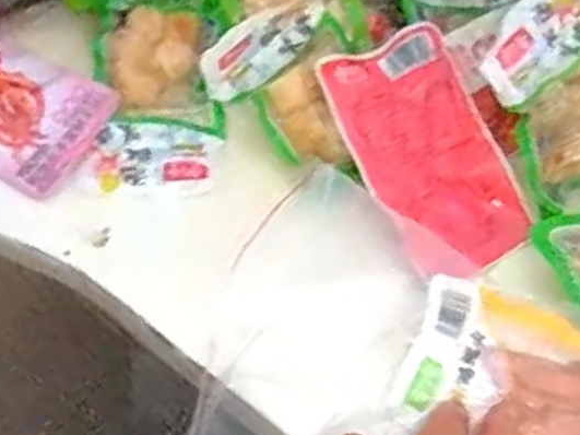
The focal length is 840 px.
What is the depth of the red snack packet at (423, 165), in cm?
46.3
